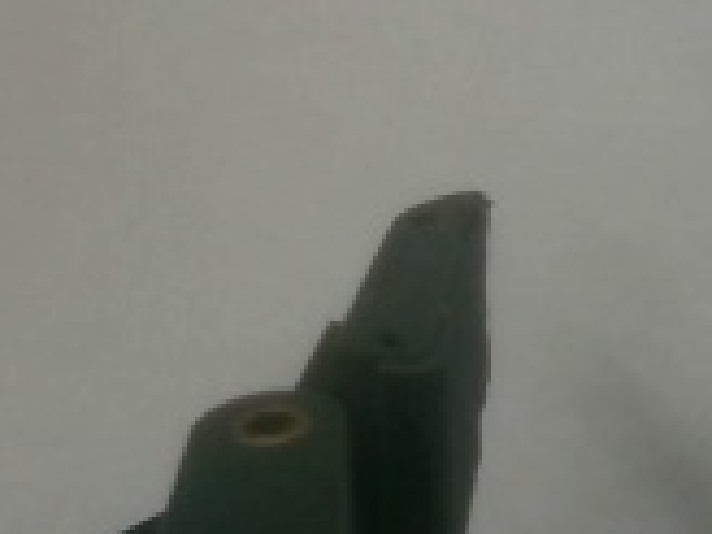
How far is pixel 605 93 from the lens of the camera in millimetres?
171

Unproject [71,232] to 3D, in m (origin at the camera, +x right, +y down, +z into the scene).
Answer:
(-0.050, -0.007, 0.184)

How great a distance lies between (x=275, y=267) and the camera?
0.556 feet

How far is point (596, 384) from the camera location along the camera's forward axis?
0.474 feet

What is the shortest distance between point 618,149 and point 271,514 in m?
0.119

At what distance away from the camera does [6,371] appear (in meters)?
0.172

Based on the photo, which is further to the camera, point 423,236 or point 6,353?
point 6,353

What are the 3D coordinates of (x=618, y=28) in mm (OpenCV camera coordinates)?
(51, -47, 177)

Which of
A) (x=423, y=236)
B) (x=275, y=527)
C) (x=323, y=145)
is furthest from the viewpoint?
(x=323, y=145)

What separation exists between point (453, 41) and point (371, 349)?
0.123 meters

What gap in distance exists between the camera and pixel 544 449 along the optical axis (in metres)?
0.142

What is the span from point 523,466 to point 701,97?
2.98 inches

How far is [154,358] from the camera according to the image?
166 millimetres

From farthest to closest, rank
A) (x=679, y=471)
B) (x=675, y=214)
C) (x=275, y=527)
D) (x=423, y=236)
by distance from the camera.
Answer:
(x=675, y=214) > (x=679, y=471) > (x=423, y=236) > (x=275, y=527)

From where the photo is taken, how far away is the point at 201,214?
7.04 inches

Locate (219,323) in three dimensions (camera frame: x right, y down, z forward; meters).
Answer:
(-0.022, 0.009, 0.167)

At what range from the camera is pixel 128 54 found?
204 mm

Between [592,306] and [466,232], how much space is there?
0.064m

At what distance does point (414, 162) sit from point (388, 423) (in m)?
0.105

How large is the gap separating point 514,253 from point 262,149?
0.054m

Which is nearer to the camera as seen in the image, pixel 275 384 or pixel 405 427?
pixel 405 427

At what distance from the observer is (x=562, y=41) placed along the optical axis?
0.179m
